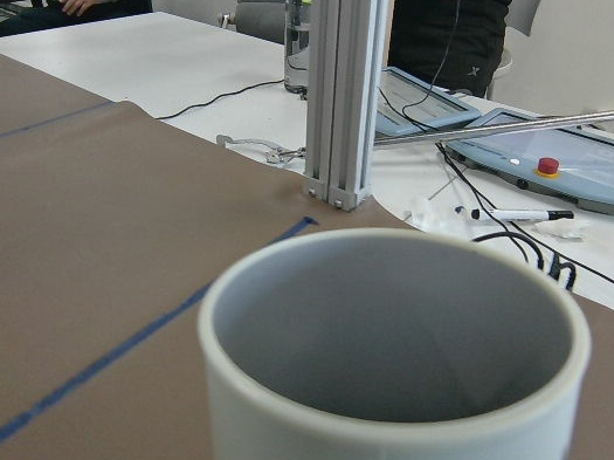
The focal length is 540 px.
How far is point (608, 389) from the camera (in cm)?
37.6
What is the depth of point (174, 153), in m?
0.64
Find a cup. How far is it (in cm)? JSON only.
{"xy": [376, 355], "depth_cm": 14.7}
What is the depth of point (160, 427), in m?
0.33
